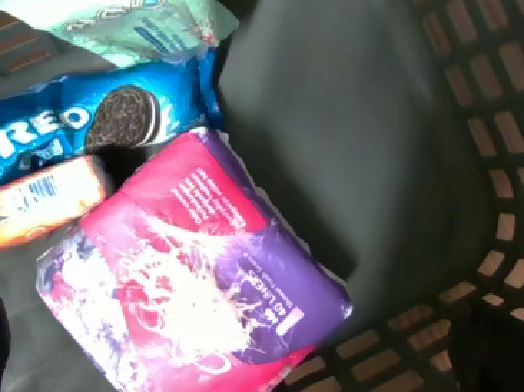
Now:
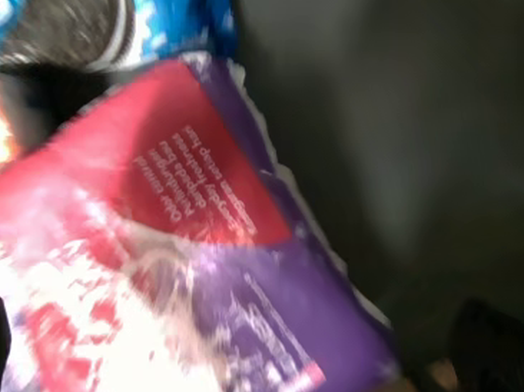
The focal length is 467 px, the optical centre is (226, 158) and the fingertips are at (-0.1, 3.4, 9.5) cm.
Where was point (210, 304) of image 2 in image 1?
[224, 272]
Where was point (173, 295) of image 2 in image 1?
[202, 268]
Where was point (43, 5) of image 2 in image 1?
[109, 113]
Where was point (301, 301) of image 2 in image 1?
[280, 265]
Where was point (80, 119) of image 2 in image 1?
[136, 173]
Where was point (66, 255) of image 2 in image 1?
[137, 250]
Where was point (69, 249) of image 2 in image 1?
[138, 246]
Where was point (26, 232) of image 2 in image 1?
[113, 240]
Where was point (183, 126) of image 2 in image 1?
[196, 168]
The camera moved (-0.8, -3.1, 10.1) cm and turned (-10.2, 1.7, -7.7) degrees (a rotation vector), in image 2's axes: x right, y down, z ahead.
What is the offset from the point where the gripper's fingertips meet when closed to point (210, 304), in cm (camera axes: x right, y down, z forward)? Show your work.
Same point in image 1: (224, 272)
Lens distortion: small
Corrected for the turn = (224, 272) rotated by (10.2, -1.7, 7.7) degrees = (201, 185)
Disparity in y = 185 - 304 = -119 px
Pixels from centre = 185 - 158 = 27 px
Depth = (focal length * move down - pixels from centre * move ahead) / disparity = (467 * (-3.1) - 27 * 10.1) / (-119) = (-1447.7 - 272.7) / (-119) = -1720.4 / (-119) = 14.5 cm
Right of the camera = (x - centre x) * depth / focal length = (210 - 226) * 14.5 / 467 = -0.5 cm
Down from the camera = (y - centre y) * depth / focal length = (304 - 158) * 14.5 / 467 = 4.5 cm
Offset = (right, down, depth) - fingertips = (-0.5, 4.5, 14.5) - (-0.1, 3.4, 9.5) = (-0.4, 1.1, 5.0) cm
Between the fingers? no
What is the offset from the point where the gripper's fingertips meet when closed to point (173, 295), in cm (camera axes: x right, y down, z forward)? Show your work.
Same point in image 1: (202, 268)
Lens distortion: small
Corrected for the turn = (202, 268) rotated by (10.2, -1.7, 7.7) degrees = (180, 178)
Disparity in y = 178 - 295 = -117 px
Pixels from centre = 178 - 158 = 20 px
Depth = (focal length * move down - pixels from centre * move ahead) / disparity = (467 * (-3.1) - 20 * 10.1) / (-117) = (-1447.7 - 202) / (-117) = -1649.7 / (-117) = 14.1 cm
Right of the camera = (x - centre x) * depth / focal length = (173 - 226) * 14.1 / 467 = -1.6 cm
Down from the camera = (y - centre y) * depth / focal length = (295 - 158) * 14.1 / 467 = 4.1 cm
Offset = (right, down, depth) - fingertips = (-1.6, 4.1, 14.1) - (-0.1, 3.4, 9.5) = (-1.5, 0.7, 4.6) cm
Between the fingers? no
